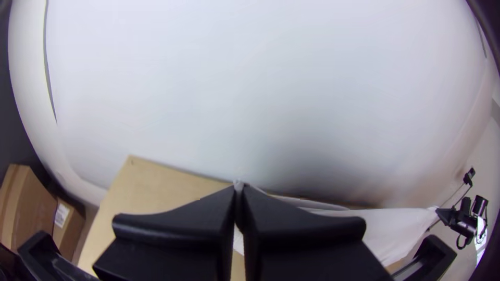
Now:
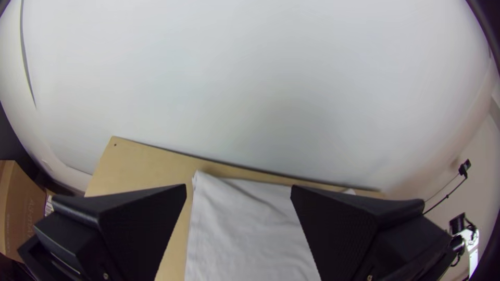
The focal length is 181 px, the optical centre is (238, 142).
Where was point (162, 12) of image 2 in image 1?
[178, 53]
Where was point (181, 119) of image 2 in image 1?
[193, 145]
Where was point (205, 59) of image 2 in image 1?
[215, 95]
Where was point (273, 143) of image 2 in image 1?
[274, 168]
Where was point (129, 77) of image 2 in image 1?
[149, 106]
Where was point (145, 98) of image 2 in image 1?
[162, 125]
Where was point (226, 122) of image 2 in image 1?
[232, 149]
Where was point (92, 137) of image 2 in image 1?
[111, 155]
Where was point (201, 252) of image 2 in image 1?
hidden
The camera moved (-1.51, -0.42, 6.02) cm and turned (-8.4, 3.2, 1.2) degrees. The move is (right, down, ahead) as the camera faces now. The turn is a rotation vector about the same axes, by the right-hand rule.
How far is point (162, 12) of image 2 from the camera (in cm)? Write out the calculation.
In image 1: (178, 53)
Lens distortion: too large to triangulate
Depth ≈ 22.1 cm
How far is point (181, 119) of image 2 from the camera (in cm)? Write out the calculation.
In image 1: (193, 145)
Lens distortion: small
Without the rotation = (193, 145) rotated by (8.4, -3.2, -1.2) degrees = (181, 119)
Shift in x = 181 − 181 = 0 px, too small to triangulate
Depth ≈ 40.0 cm
